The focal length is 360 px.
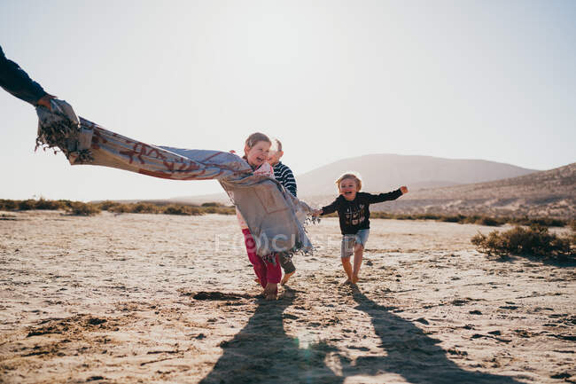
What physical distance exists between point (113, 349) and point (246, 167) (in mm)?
2031

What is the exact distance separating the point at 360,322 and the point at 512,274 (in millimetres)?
3630

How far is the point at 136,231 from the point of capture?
1130cm

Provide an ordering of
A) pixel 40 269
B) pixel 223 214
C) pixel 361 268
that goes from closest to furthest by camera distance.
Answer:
1. pixel 40 269
2. pixel 361 268
3. pixel 223 214

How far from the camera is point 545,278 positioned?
17.4 ft

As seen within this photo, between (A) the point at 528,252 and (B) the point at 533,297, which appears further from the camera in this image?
(A) the point at 528,252

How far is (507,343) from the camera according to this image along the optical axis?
9.26 feet

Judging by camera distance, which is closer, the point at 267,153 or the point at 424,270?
the point at 267,153

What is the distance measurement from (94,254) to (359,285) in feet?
16.3

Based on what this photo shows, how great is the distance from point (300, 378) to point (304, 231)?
2165mm

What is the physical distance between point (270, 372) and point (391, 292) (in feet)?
9.34

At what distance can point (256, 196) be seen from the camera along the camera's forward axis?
158 inches

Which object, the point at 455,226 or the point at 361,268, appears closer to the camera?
the point at 361,268

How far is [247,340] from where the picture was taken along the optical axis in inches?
110

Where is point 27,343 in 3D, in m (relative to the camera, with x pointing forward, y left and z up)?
(2.61, 1.88, -1.09)

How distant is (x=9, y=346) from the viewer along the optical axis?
101 inches

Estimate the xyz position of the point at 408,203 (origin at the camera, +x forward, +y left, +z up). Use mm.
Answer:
(40094, -13387, -1275)

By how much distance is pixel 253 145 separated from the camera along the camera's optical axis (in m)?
4.09

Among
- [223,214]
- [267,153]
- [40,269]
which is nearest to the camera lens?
[267,153]

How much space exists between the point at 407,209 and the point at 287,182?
111 feet

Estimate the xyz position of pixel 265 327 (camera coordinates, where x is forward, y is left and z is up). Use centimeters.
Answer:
(312, 19, -117)

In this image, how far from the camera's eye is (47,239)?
8180 millimetres

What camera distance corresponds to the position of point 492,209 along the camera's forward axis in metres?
32.1
